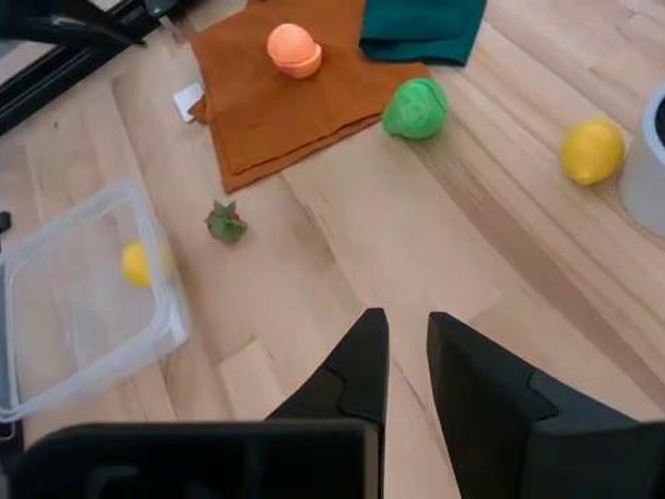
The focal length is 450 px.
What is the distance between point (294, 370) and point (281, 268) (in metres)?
0.09

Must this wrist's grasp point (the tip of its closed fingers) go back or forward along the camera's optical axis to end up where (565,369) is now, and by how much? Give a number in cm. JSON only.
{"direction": "forward", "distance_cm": 19.1}

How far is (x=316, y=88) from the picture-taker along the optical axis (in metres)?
0.48

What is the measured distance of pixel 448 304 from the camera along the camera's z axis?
345mm

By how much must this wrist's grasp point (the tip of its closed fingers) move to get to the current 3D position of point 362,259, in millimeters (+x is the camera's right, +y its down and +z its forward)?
(10, -11, 276)

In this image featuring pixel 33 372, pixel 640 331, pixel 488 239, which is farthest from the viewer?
pixel 33 372

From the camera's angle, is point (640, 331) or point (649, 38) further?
point (649, 38)

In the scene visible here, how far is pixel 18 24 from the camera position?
56.6 centimetres

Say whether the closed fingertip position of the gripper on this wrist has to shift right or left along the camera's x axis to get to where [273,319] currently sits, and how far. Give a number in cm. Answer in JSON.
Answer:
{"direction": "left", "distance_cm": 6.6}

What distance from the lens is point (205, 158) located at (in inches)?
19.59

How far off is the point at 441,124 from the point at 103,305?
371 millimetres

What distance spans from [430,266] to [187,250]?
240 mm

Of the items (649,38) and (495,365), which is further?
(649,38)

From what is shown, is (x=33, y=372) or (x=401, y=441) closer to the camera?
(x=401, y=441)

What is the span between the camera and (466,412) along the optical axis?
79 mm

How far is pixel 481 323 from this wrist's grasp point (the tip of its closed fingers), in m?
0.24

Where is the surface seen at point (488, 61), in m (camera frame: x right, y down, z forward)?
(0.150, -0.181, 0.426)

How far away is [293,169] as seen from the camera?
0.45 m

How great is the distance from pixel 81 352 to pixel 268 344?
0.20 meters

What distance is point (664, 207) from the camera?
0.29 meters

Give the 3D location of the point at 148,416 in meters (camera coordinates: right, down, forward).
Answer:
(-0.157, 0.144, 0.392)

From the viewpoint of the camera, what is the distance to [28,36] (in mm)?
582

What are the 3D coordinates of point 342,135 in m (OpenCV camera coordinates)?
(0.011, -0.112, 0.444)

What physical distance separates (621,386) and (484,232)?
144 millimetres

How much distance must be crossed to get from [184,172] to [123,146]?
0.11m

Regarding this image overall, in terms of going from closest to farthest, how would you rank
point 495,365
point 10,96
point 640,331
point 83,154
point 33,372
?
point 495,365 < point 640,331 < point 33,372 < point 83,154 < point 10,96

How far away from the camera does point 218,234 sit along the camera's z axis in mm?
419
